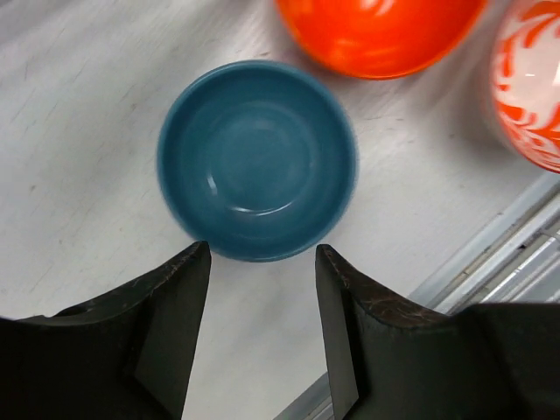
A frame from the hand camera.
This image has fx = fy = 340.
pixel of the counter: column 79, row 175
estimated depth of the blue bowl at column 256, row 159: 23.6 cm.
